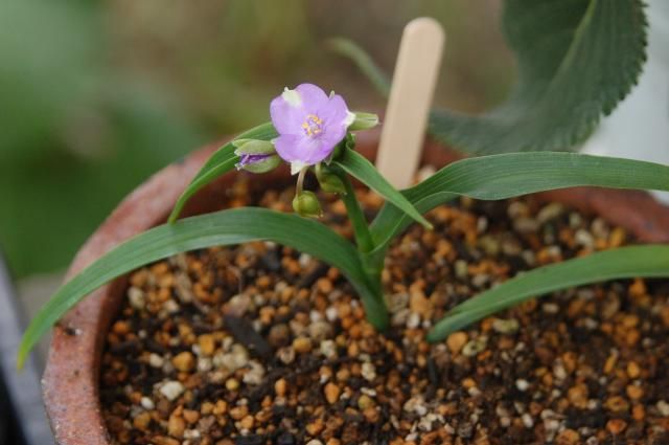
From the viewpoint of this photo, the wooden stick in soil at (410, 101) is 402 millimetres away.
From the viewpoint of this photo, the green leaf at (203, 239) is 351 millimetres away.
From the viewpoint of this photo, the spot at (475, 179) is 331 millimetres away.
